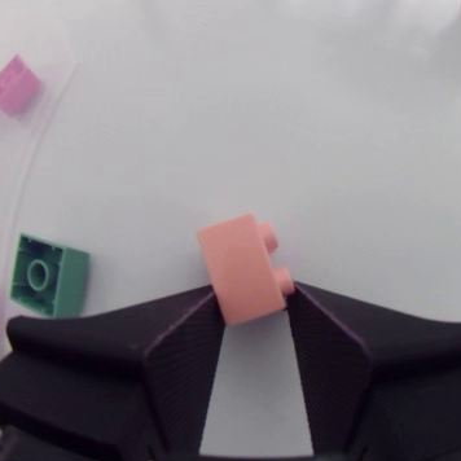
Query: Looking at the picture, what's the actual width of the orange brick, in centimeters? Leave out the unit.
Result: 2.0
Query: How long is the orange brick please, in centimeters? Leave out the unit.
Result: 3.2
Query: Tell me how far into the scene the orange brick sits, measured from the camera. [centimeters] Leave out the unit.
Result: 8.8
